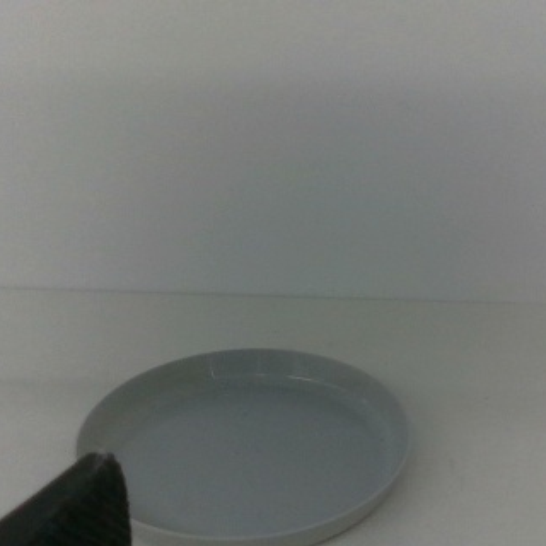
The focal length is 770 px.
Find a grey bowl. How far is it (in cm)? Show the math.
Pixel: (243, 447)
Endpoints: (75, 453), (410, 453)
Size in pixels = 410 − 75 = 335 px
Actual size ≈ 18.7 cm
Depth = focal length × actual size ÷ size in pixels = 770 × 18.7 ÷ 335 = 43.0 cm
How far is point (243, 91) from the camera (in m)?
0.589
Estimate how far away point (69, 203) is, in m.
0.632
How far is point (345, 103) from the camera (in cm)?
59.0
